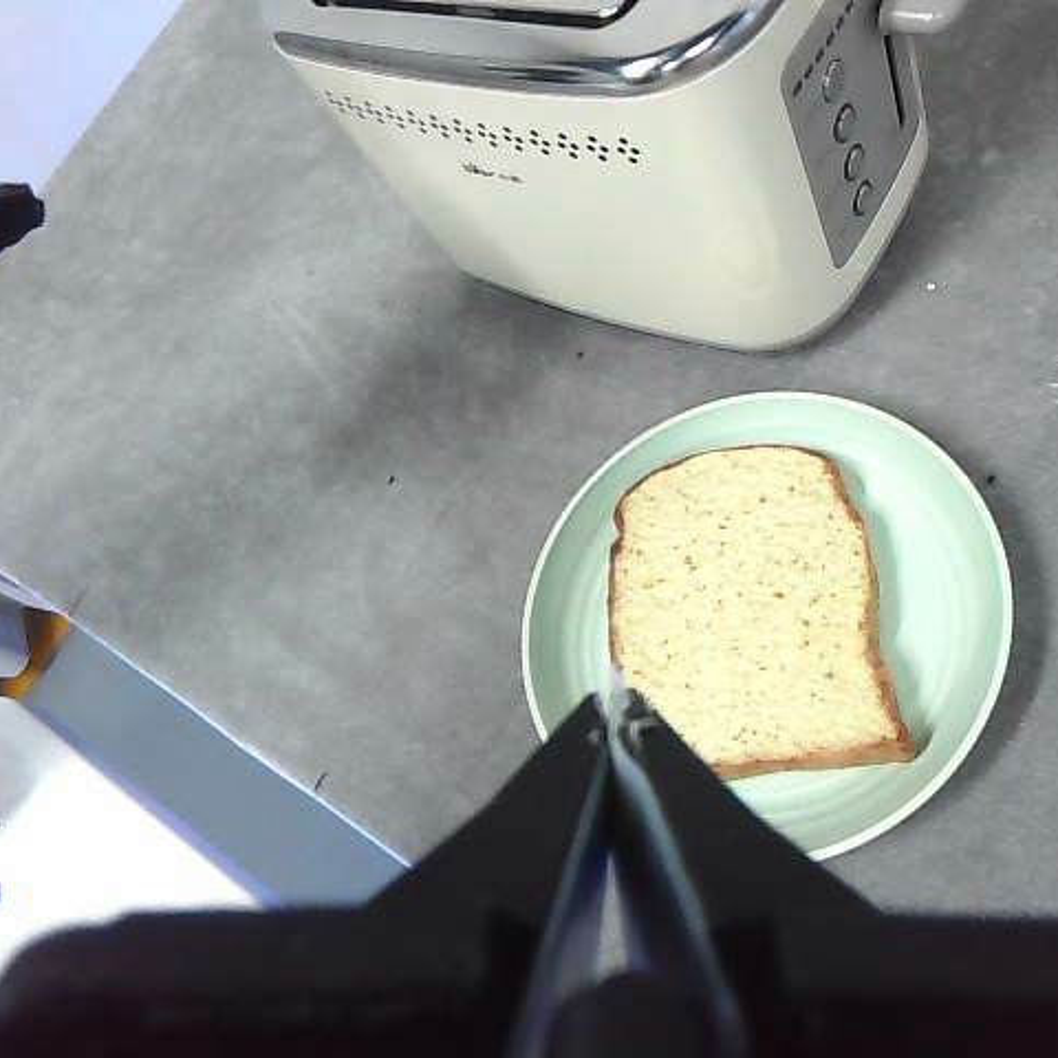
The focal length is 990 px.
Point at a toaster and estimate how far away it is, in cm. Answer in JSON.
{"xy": [693, 170], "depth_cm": 35.9}
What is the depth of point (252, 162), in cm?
71.6
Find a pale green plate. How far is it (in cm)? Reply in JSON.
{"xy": [937, 549], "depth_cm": 40.2}
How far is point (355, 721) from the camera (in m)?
0.482
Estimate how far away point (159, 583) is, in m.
0.571
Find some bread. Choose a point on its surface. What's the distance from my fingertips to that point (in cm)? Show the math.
Where the fingertips would meet: at (614, 717), depth ≈ 13.4 cm
Bread: at (741, 589), depth ≈ 41.0 cm
Ahead = object depth − fingertip depth = 41.0 − 13.4 = 27.6 cm
Right of the fingertips ≈ 5.2 cm
Down from the fingertips ≈ 0.0 cm
Distance = √(ahead² + right² + down²) = √(27.6² + 5.2² + 0.0²) = 28.1 cm
